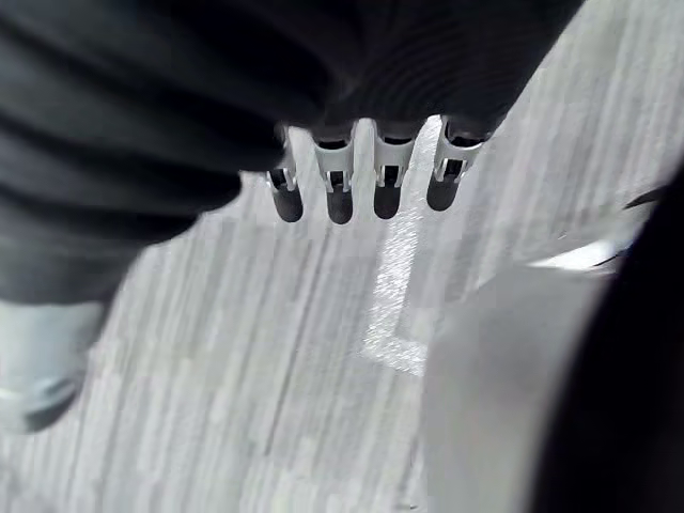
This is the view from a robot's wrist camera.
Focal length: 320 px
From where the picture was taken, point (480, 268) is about 51 cm away.
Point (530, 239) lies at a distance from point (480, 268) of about 8 cm.
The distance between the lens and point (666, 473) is 15 cm.
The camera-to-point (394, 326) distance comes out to 55 cm.
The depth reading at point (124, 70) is 5 cm.
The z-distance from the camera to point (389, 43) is 6 cm.
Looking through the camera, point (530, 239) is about 49 cm away.
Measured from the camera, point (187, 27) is 4 cm away.
